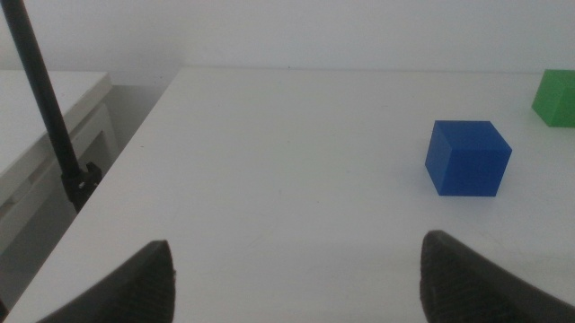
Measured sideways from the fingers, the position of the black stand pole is 24 cm left.
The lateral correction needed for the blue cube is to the right.
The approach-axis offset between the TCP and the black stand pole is 32 cm.
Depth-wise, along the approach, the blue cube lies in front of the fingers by 21 cm.
